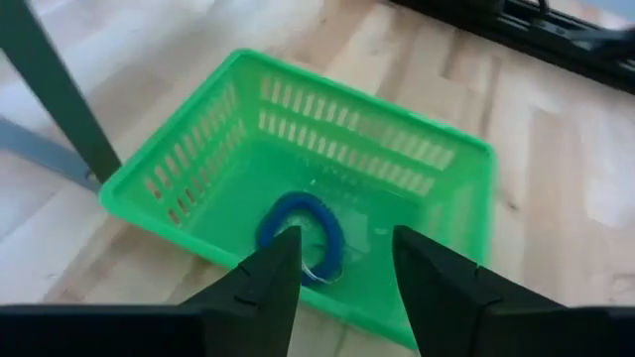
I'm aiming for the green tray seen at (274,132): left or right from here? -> Left
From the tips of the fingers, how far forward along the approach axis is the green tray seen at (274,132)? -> Approximately 11.1 centimeters
